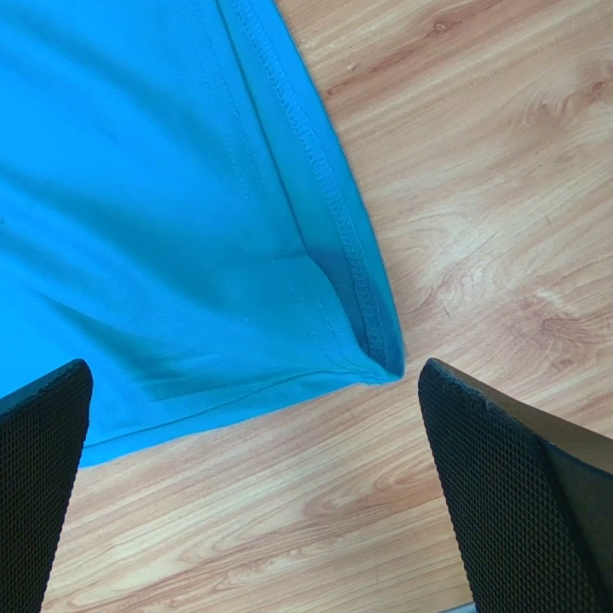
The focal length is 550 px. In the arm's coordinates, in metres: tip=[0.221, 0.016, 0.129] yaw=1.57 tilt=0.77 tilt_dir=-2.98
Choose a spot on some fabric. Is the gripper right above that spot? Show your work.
Fabric: at (38, 184)
Where the gripper would land: (300, 311)
Gap right in the picture ~ -0.132 m
Gap up in the picture ~ 0.064 m
Picture right, in the arm's axes = (cos(yaw), sin(yaw)) = (cos(1.57), sin(1.57)) = (0.001, 1.000)
Picture up, in the arm's axes = (-sin(yaw), cos(yaw)) = (-1.000, 0.001)
Move = gap right * picture right + gap up * picture up = -0.132 * (0.001, 1.000) + 0.064 * (-1.000, 0.001) = (-0.064, -0.132) m
New position = tip + move = (0.221, 0.016) + (-0.064, -0.132) = (0.157, -0.116) m
Length of the move = sqrt((-0.064)**2 + (-0.132)**2) = 0.147 m
Lined up (within 0.02 m)? 0.147 >= 0.02, so no
